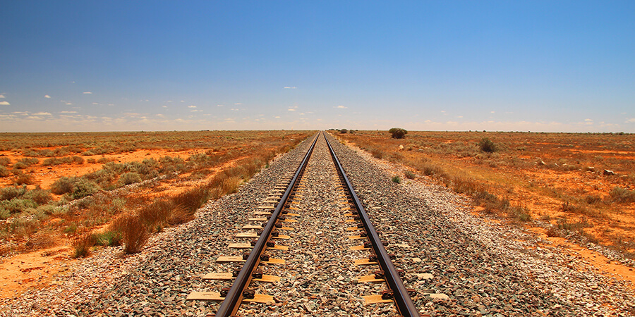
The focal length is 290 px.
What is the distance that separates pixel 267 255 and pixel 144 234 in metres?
2.86

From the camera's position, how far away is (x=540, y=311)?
343 centimetres

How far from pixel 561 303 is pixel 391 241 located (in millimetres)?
2371

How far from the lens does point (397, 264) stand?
4348mm

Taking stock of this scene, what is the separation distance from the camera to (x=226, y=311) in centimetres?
303

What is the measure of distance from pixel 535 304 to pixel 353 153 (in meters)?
21.1

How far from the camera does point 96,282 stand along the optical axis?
4.13 meters

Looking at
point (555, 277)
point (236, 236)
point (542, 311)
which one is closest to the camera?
point (542, 311)

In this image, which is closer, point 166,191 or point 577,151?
point 166,191

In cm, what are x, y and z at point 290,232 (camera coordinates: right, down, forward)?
(-54, 147, 570)

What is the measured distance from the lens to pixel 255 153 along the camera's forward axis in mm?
25734

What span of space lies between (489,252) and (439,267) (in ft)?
4.55

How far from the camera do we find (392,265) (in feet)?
13.2

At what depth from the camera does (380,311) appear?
10.7 ft

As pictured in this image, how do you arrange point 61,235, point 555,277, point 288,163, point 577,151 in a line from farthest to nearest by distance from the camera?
point 577,151, point 288,163, point 61,235, point 555,277

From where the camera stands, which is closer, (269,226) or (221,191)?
(269,226)

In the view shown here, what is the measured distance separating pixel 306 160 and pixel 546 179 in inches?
510

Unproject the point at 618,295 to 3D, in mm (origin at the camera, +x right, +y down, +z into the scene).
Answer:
(4097, 1869, 3934)

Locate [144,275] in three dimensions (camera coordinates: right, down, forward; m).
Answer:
(-2.48, 1.69, 4.15)

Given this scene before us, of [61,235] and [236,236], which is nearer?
[236,236]

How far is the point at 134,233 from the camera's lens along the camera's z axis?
5.42 m

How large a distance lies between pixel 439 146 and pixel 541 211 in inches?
1066

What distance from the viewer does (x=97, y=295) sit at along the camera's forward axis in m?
3.76
